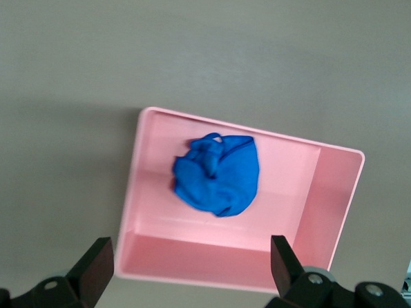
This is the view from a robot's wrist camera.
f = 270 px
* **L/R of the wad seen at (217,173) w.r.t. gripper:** right
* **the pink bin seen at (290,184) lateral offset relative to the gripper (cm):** 16.2 to the right
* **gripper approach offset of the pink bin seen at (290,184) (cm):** 31.9
